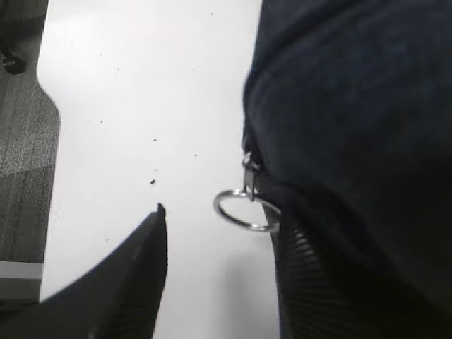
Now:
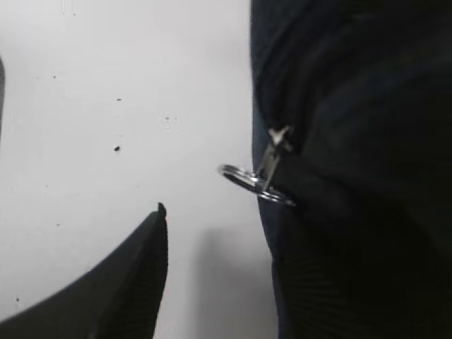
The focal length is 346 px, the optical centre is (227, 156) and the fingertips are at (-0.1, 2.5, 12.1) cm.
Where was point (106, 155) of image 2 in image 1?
[143, 187]
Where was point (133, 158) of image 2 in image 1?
[165, 190]
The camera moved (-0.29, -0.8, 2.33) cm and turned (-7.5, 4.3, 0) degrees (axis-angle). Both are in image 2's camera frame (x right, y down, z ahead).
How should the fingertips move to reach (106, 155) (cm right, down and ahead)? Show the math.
In image 1: (143, 187)
Lens distortion: small
With the camera's turn undone = (143, 187) rotated by (7.5, -4.3, 0) degrees = (115, 142)
Disparity in y = 142 - 155 = -13 px
Pixels from centre = 142 - 156 = -14 px
Depth = (focal length * move down - pixels from centre * move ahead) / disparity = (346 * (-0.8) - (-14) * 2.33) / (-13) = (-276.8 - (-32.62)) / (-13) = -244.18 / (-13) = 18.8 cm
Right of the camera = (x - centre x) * depth / focal length = (106 - 227) * 18.8 / 346 = -6.6 cm
Down from the camera = (y - centre y) * depth / focal length = (155 - 156) * 18.8 / 346 = -0.1 cm
From the fingertips = (right, down, depth) - fingertips = (-6.6, -0.1, 18.8) - (-0.1, 2.5, 12.1) = (-6.5, -2.6, 6.7) cm
Between the fingers? no
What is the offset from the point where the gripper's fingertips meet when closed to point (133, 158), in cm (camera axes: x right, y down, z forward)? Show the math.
In image 1: (165, 190)
Lens distortion: small
With the camera's turn undone = (165, 190) rotated by (7.5, -4.3, 0) degrees = (138, 145)
Disparity in y = 145 - 158 = -13 px
Pixels from centre = 145 - 156 = -11 px
Depth = (focal length * move down - pixels from centre * move ahead) / disparity = (346 * (-0.8) - (-11) * 2.33) / (-13) = (-276.8 - (-25.63)) / (-13) = -251.17 / (-13) = 19.3 cm
Right of the camera = (x - centre x) * depth / focal length = (133 - 227) * 19.3 / 346 = -5.2 cm
Down from the camera = (y - centre y) * depth / focal length = (158 - 156) * 19.3 / 346 = 0.1 cm
From the fingertips = (right, down, depth) - fingertips = (-5.2, 0.1, 19.3) - (-0.1, 2.5, 12.1) = (-5.1, -2.4, 7.2) cm
Between the fingers? no
